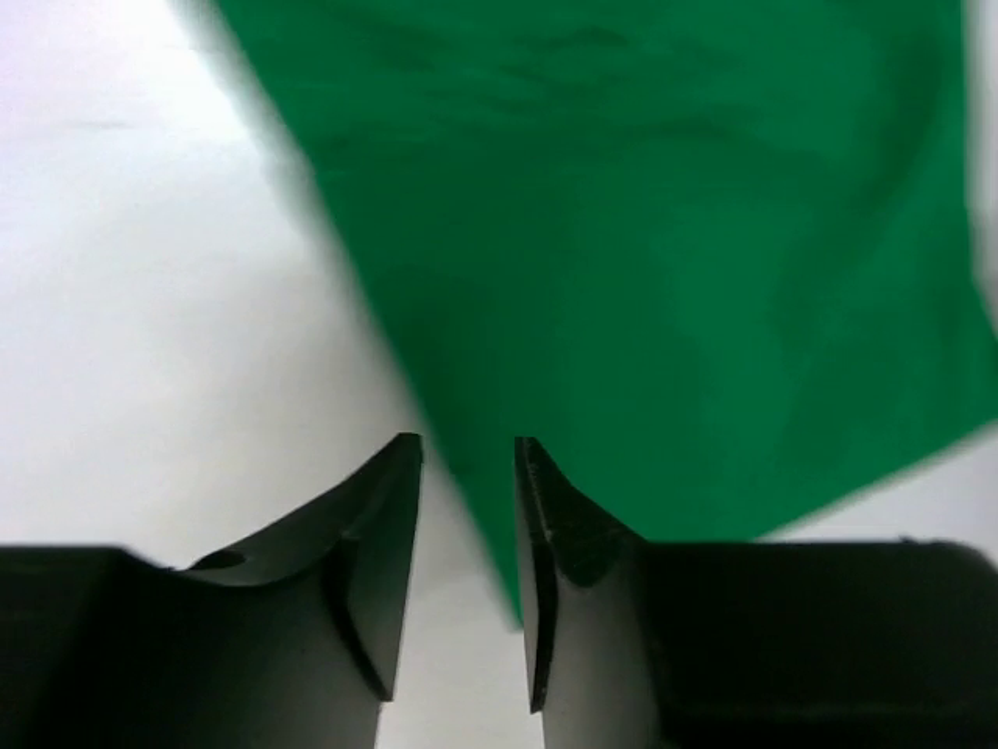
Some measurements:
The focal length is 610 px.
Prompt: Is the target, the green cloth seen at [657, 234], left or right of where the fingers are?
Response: right

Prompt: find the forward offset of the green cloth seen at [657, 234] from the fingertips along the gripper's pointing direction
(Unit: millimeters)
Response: about 92mm

